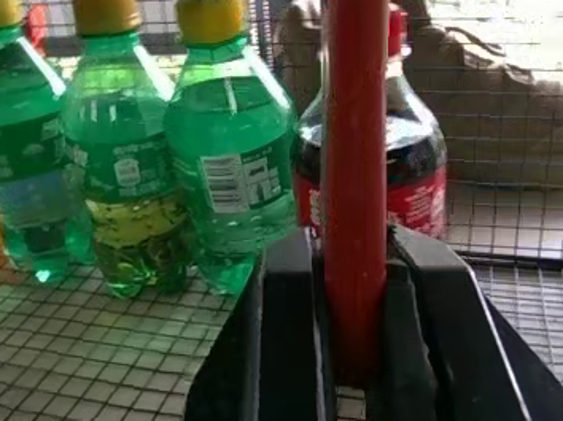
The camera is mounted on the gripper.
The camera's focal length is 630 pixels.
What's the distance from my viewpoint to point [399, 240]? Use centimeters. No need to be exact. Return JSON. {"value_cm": 9}
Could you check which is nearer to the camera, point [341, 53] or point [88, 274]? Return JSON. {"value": "point [341, 53]"}
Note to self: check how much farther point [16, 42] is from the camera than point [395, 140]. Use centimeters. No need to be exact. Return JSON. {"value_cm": 10}
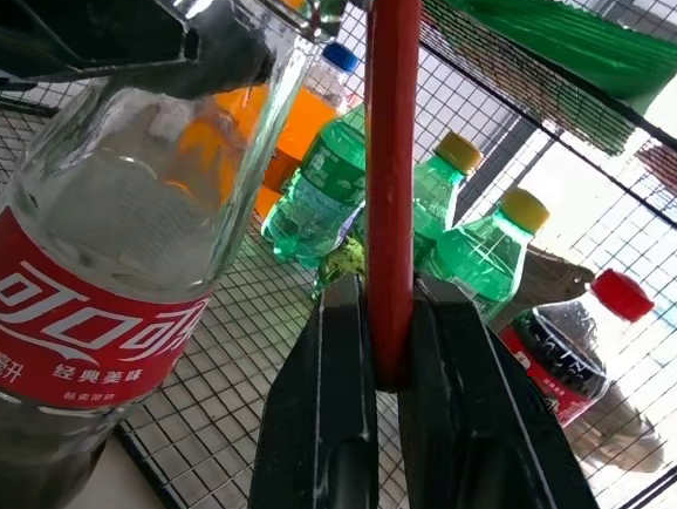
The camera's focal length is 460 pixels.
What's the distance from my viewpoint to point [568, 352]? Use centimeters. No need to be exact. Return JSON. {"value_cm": 24}
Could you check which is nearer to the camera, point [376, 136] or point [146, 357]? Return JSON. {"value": "point [376, 136]"}
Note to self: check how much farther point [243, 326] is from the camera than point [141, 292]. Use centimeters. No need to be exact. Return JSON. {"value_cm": 18}
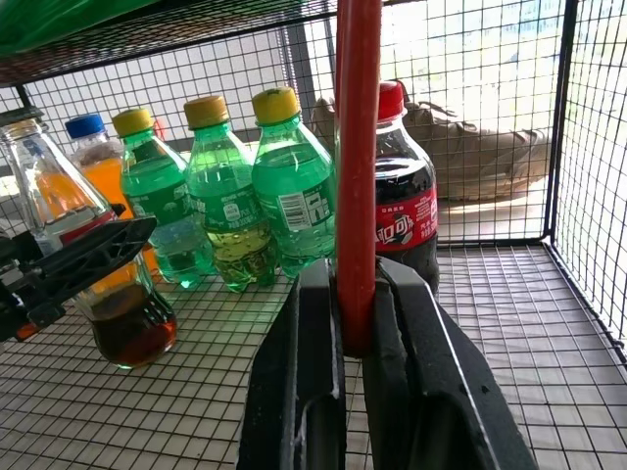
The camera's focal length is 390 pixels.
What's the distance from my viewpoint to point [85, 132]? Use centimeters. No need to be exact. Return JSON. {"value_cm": 34}
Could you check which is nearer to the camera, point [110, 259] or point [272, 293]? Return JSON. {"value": "point [110, 259]"}
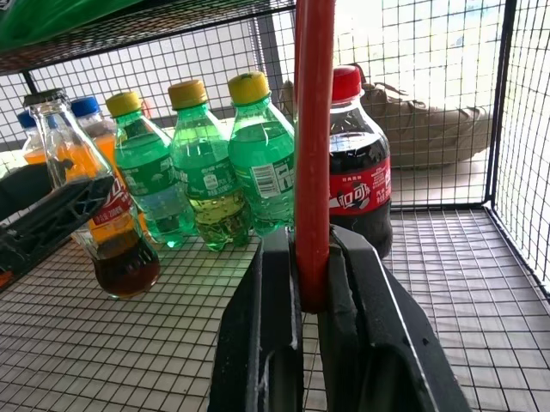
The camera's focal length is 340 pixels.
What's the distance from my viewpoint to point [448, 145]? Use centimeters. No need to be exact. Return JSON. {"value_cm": 40}
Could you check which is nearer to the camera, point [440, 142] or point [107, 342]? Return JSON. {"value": "point [107, 342]"}
